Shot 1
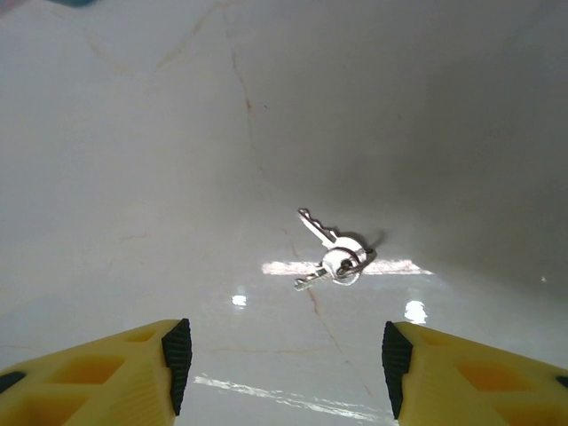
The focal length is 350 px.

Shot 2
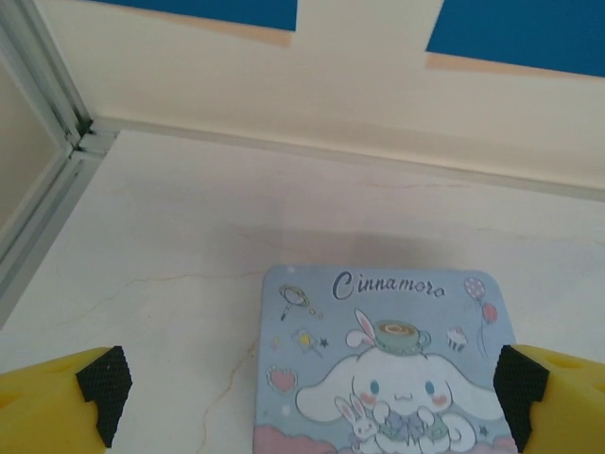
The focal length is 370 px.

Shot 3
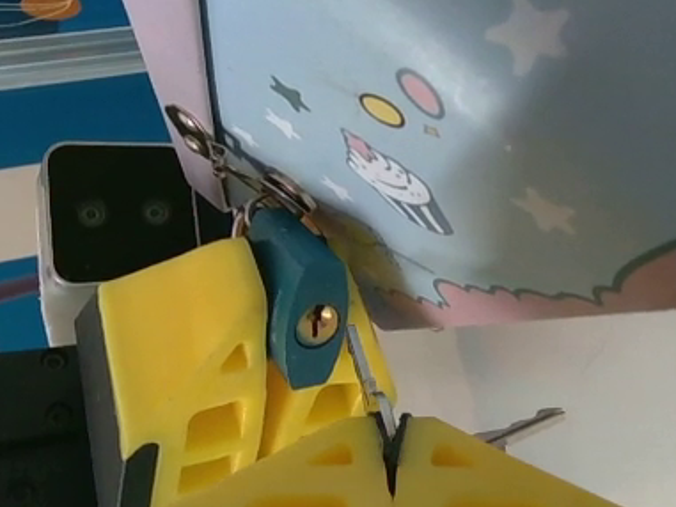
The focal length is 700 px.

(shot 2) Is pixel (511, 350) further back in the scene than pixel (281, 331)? no
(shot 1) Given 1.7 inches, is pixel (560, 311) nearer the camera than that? no
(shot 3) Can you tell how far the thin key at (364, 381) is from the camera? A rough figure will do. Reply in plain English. Its depth is about 5 inches.
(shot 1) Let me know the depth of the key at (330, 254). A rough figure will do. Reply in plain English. 5 inches or so.
